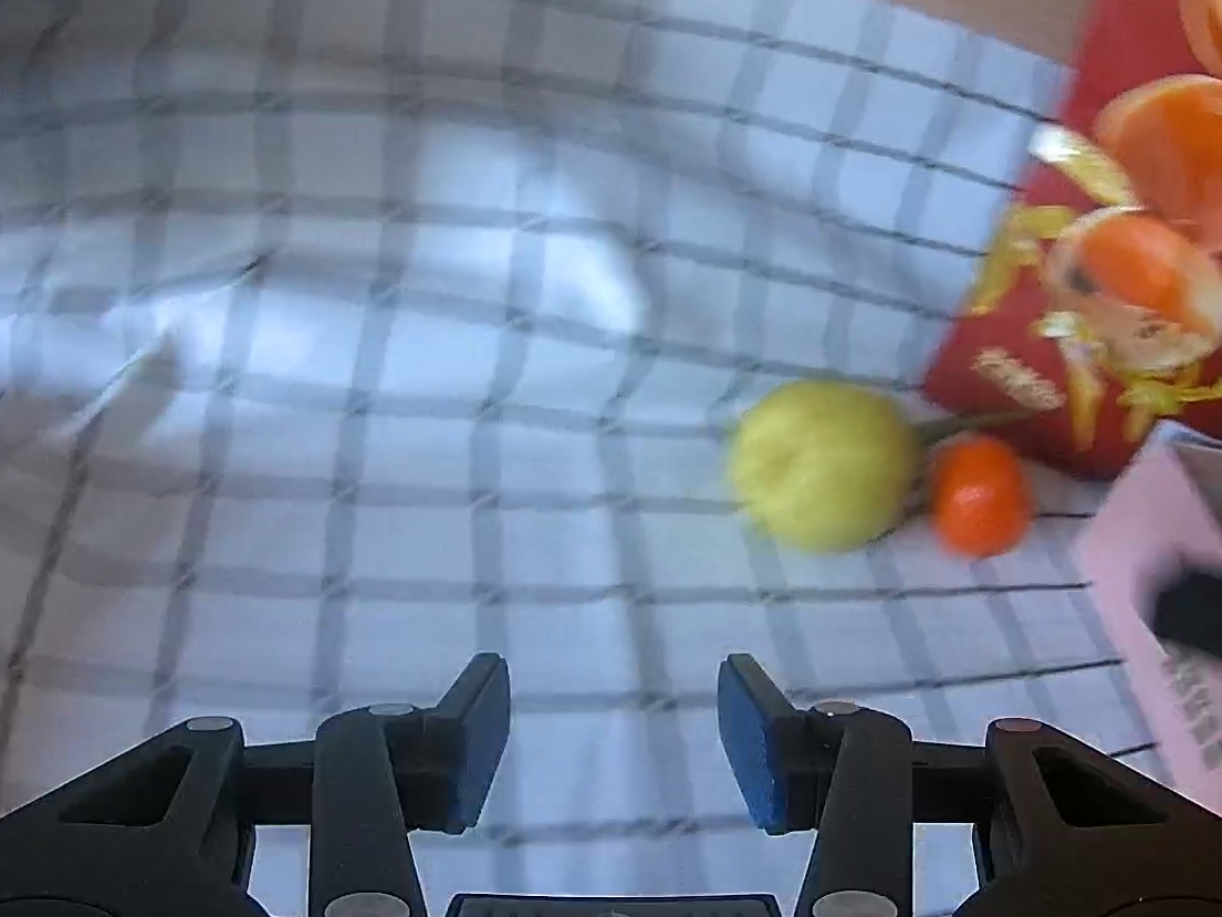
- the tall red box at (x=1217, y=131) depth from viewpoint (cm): 23.6
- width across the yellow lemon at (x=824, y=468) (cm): 6.5
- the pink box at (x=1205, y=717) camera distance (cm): 22.9
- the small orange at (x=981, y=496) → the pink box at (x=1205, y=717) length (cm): 12.2
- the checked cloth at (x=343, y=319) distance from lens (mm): 265
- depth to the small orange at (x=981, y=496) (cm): 27.8
